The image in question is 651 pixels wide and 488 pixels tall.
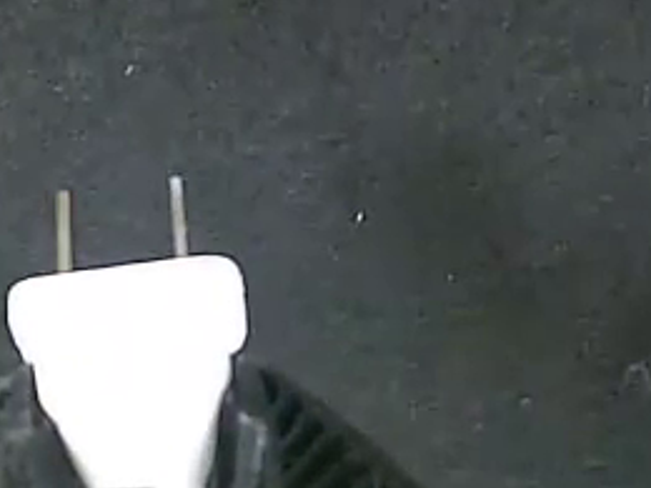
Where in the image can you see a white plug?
(128, 329)

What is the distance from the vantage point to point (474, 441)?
0.21 m

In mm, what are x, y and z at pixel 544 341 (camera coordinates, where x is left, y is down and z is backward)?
(-38, 17, -205)

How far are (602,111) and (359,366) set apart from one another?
0.196ft

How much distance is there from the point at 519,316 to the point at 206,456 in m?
0.09

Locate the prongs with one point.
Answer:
(66, 233)

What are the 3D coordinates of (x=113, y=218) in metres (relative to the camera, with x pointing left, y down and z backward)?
(0.036, -0.004, -0.190)

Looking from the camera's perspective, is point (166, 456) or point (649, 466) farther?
point (649, 466)

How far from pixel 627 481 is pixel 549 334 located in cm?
3.6

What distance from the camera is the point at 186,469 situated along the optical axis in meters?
0.12

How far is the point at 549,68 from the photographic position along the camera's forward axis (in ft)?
0.60

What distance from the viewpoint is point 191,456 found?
120mm

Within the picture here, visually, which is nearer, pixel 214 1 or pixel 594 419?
pixel 214 1

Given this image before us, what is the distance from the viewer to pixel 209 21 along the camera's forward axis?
0.17 meters

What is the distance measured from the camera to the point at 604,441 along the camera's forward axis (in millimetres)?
215

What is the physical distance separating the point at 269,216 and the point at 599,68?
5.7cm

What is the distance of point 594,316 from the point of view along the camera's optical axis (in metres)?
0.20

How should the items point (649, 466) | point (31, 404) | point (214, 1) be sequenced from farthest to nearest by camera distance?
point (649, 466) > point (214, 1) > point (31, 404)

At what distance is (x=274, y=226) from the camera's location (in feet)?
0.63
